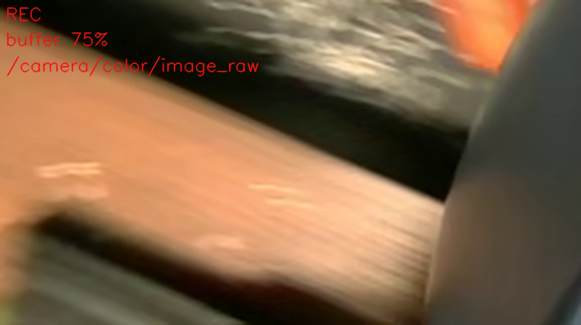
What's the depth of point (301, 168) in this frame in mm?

304

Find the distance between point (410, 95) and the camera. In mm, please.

279

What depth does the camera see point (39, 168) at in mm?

348

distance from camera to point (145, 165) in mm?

329

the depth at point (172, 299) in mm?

333

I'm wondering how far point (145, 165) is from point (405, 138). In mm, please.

114

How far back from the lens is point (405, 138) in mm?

285

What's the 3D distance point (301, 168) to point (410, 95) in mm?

55

